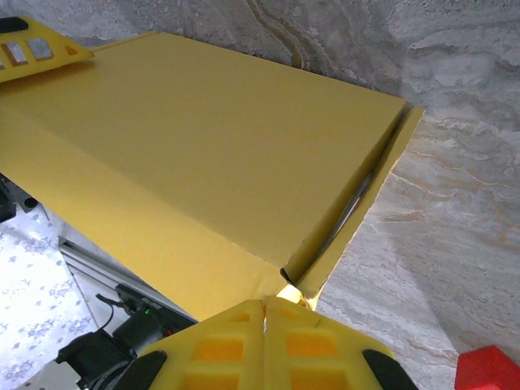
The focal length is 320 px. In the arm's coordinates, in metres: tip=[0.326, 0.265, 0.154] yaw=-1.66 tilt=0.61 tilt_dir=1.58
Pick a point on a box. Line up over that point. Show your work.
Box: at (212, 164)
Spot straight below the gripper: (275, 302)
Gap right in the image ~ -0.044 m
Gap up in the image ~ 0.028 m
Image right, in the arm's axes = (cos(yaw), sin(yaw)) = (cos(-1.66), sin(-1.66)) = (-0.089, -0.996)
Image up, in the arm's axes = (-sin(yaw), cos(yaw)) = (0.996, -0.089)
Move = gap right * image right + gap up * image up = -0.044 * (-0.089, -0.996) + 0.028 * (0.996, -0.089) = (0.032, 0.041) m
New position = tip + move = (0.326, 0.265) + (0.032, 0.041) = (0.358, 0.306) m
Length of the move = sqrt(0.032**2 + 0.041**2) = 0.052 m
Lined up to begin with (within 0.02 m)? 0.052 >= 0.02, so no
